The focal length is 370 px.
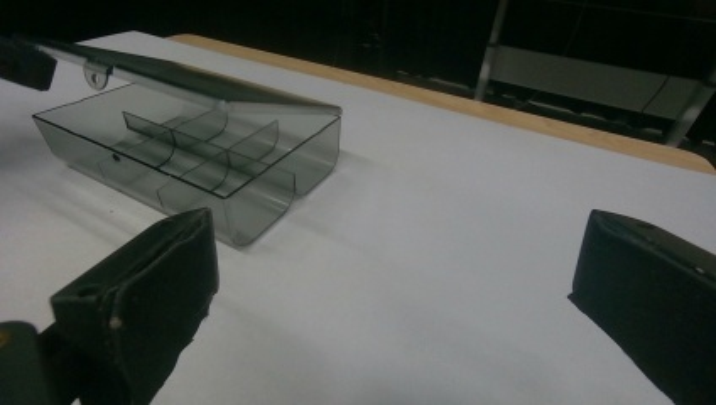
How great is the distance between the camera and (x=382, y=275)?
216 mm

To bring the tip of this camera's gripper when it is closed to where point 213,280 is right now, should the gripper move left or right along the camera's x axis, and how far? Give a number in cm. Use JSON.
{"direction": "left", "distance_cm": 4.1}

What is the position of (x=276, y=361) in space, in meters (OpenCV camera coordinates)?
(-0.038, 0.075, 0.172)

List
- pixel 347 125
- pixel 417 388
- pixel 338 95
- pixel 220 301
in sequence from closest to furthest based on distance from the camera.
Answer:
pixel 417 388 < pixel 220 301 < pixel 347 125 < pixel 338 95

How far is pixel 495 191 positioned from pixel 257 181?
0.607 feet

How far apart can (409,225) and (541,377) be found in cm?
11.6

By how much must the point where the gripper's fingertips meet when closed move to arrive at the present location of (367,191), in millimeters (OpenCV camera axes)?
(-1, -15, 169)

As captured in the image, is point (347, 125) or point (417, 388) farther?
point (347, 125)

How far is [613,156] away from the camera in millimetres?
348

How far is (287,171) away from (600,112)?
212.8 cm

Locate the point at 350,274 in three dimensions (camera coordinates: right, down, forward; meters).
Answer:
(-0.004, 0.042, 0.216)

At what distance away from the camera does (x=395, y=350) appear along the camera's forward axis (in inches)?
7.08

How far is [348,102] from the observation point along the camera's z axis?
1.352ft

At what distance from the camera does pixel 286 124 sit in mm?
291

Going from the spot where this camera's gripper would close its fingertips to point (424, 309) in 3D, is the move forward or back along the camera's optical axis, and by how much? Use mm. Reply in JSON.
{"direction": "forward", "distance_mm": 87}

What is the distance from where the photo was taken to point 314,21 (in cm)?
156.6

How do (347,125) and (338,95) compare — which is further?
(338,95)

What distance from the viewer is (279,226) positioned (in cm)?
24.4

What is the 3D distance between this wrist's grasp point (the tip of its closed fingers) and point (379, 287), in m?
0.106

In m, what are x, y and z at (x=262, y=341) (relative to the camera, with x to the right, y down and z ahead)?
(-0.046, 0.069, 0.180)

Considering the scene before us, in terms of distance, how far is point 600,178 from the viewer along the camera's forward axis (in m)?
0.313

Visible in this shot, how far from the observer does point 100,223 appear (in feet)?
0.782

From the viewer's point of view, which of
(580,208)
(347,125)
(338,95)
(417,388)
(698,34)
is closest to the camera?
(417,388)

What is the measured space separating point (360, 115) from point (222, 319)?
0.261 metres

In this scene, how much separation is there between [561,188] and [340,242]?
19.1 cm

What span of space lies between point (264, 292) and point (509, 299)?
137 millimetres
